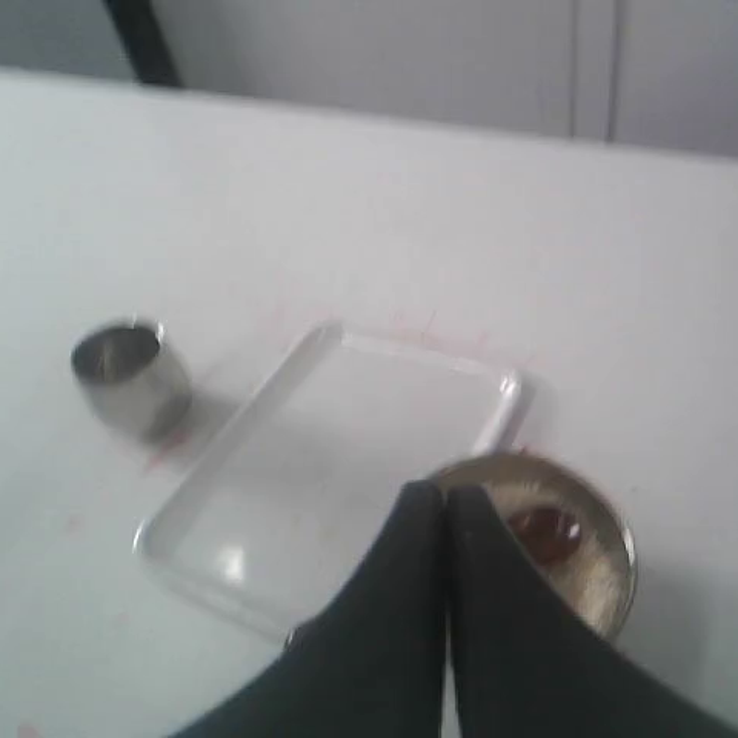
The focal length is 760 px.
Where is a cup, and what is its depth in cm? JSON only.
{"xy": [132, 374], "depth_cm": 55.4}
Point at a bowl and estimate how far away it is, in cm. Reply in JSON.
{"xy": [611, 541], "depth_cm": 44.4}
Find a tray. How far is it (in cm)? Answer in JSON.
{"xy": [323, 469], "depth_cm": 56.1}
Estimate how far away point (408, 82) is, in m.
1.309
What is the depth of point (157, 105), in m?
1.037
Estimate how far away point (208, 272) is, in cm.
75.4
